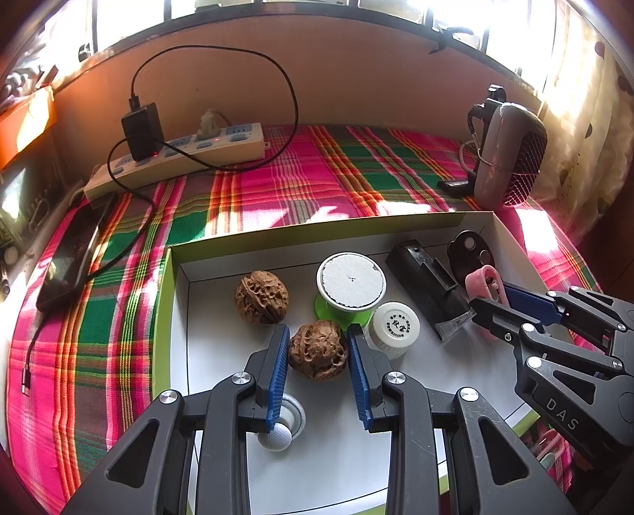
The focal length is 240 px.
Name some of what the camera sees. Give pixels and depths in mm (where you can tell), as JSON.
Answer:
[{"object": "white bottle", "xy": [394, 329], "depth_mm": 115}, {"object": "dark phone", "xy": [71, 258]}, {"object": "brown walnut", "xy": [318, 350], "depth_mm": 99}, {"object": "white power strip", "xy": [178, 159], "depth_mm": 223}, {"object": "small white ball", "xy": [275, 436], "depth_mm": 74}, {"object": "white shallow box", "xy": [206, 357], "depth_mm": 117}]

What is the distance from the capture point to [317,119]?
34.5cm

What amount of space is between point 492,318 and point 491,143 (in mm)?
184

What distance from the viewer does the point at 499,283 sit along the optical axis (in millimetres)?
130

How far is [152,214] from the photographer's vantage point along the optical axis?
0.19 metres

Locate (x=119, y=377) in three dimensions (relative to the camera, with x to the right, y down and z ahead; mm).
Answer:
(-120, 66, 101)

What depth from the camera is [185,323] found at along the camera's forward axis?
124 millimetres

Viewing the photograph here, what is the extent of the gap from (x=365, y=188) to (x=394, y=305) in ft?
0.48

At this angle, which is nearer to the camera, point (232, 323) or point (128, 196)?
point (232, 323)

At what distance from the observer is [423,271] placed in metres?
0.14

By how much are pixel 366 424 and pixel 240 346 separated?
0.08 meters

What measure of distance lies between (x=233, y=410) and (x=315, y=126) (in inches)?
15.35

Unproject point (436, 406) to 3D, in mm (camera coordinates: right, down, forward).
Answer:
(40, 46, 65)

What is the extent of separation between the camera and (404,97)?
1.070 feet

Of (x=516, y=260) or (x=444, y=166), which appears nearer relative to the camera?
(x=516, y=260)

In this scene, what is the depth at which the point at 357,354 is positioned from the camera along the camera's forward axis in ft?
0.31

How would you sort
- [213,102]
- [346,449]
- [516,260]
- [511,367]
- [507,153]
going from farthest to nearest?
[213,102], [507,153], [516,260], [511,367], [346,449]

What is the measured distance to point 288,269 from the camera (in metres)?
0.15
